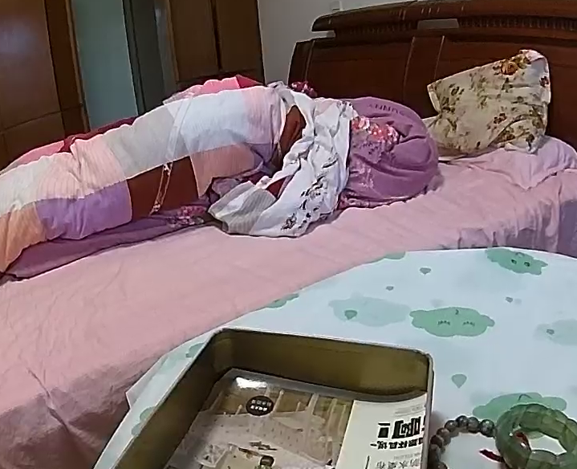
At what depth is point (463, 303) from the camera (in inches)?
16.03

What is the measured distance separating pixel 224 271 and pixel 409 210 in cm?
47.5

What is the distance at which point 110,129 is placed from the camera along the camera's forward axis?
1.159 meters

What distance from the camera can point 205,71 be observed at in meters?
3.174

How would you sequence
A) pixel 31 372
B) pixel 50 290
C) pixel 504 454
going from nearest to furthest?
1. pixel 504 454
2. pixel 31 372
3. pixel 50 290

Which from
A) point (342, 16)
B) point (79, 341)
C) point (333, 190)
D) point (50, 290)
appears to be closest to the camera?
point (79, 341)

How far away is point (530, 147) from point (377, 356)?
4.235 feet

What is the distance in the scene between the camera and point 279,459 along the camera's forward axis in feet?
0.875

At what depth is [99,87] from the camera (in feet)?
11.699

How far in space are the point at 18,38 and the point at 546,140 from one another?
2.809 metres

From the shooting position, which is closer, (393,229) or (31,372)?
(31,372)

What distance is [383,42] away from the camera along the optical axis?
2157 mm

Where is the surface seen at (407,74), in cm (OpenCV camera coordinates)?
(48.7, -70.7, 200.9)

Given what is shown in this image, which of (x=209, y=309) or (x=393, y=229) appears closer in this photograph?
(x=209, y=309)

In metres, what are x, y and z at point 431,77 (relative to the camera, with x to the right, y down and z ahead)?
(0.558, -0.662, 1.893)

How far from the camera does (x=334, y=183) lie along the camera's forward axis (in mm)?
1126

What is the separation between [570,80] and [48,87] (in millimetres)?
2722

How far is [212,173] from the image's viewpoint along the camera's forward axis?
3.689ft

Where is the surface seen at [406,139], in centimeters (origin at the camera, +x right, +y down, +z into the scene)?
(29.1, -24.9, 121.7)

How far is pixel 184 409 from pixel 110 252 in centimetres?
86.5

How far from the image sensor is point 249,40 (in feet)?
10.940

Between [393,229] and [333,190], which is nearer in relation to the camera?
[393,229]

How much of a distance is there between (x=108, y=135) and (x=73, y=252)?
0.953 ft
